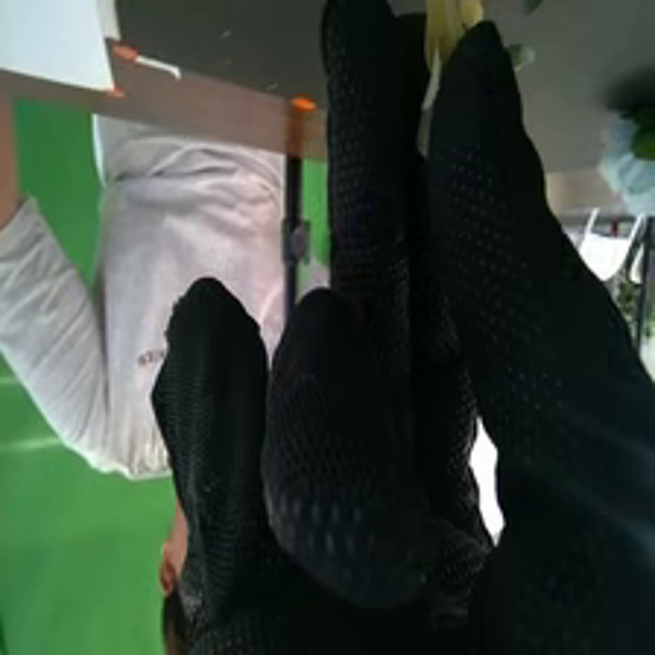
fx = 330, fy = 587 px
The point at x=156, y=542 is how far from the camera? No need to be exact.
Roughly 105 centimetres.
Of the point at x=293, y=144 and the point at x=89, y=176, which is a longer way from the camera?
The point at x=89, y=176 is the more distant one.
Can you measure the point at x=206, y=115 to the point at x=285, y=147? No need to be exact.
~8 centimetres
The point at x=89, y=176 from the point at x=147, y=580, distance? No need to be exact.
The distance is about 70 centimetres.
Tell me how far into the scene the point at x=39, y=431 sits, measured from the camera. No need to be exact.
It's 89 centimetres away.
